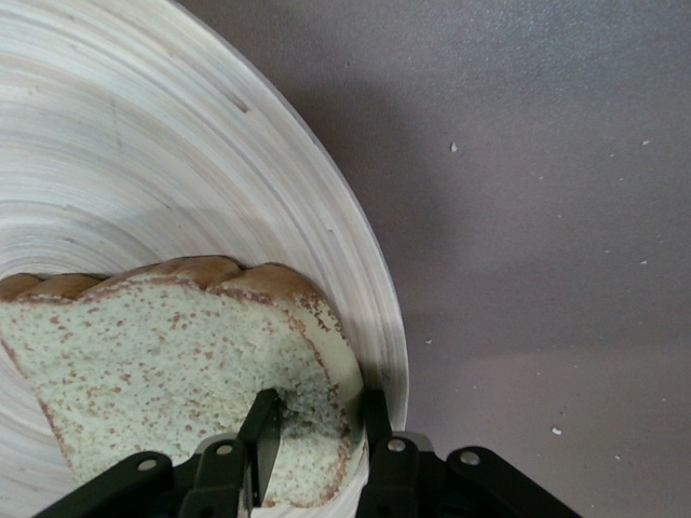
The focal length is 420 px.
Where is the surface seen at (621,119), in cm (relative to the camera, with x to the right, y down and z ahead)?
(10.0, -5.2, 15.2)

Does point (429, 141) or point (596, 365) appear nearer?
point (429, 141)

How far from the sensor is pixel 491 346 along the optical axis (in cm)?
19.2

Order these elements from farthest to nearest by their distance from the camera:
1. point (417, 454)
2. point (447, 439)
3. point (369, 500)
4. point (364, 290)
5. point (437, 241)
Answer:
point (447, 439) > point (437, 241) > point (364, 290) > point (417, 454) > point (369, 500)

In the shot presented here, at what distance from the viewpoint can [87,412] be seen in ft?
0.550

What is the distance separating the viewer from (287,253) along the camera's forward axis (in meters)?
0.144

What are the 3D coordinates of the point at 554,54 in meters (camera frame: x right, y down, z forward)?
(0.072, -0.072, 0.145)

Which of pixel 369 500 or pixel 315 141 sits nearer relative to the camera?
pixel 369 500

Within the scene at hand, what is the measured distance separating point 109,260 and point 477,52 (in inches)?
6.26

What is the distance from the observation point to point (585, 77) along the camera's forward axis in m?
0.147

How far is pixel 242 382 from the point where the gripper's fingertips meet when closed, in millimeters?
35

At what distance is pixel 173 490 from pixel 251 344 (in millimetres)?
48

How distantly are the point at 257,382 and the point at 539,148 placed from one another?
136 millimetres

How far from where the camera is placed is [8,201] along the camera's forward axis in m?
0.160

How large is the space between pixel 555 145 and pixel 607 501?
200mm

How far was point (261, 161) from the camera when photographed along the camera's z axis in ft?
0.424

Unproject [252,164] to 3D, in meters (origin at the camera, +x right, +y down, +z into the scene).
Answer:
(-0.030, -0.030, 0.131)

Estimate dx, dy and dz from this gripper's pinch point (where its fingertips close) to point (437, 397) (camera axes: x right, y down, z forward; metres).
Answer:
(0.055, 0.008, 0.042)

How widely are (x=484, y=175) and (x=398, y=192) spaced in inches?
1.32

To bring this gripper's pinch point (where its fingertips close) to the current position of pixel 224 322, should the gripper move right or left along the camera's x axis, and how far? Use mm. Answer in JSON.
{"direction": "left", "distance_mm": 31}

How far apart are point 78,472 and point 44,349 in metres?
0.066

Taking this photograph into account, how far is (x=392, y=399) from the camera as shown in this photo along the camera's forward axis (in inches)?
6.10

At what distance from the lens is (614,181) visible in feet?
0.527

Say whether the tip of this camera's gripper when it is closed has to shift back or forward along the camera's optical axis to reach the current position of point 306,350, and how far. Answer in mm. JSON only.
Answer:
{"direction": "back", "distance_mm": 26}

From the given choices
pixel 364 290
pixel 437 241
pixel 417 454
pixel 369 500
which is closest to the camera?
pixel 369 500

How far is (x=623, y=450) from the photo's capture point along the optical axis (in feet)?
0.699

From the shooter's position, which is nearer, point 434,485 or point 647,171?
point 434,485
